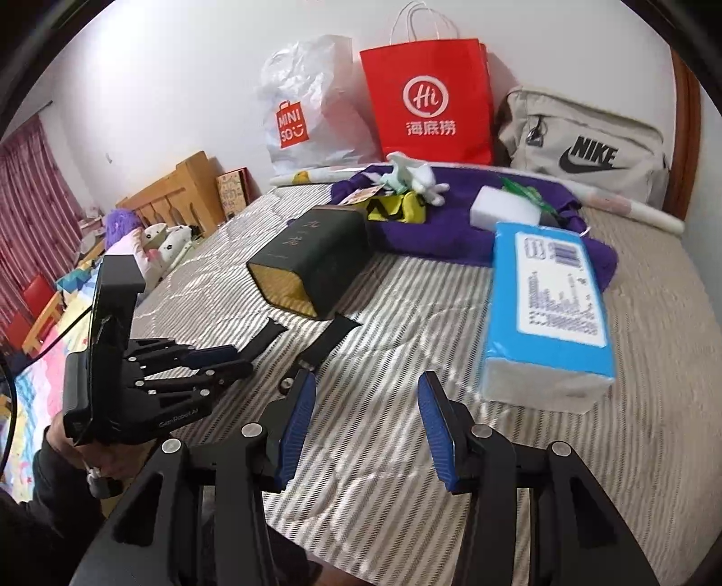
range to pixel (x=291, y=365) (metres): 0.238
pixel of the blue tissue pack: (x=548, y=307)
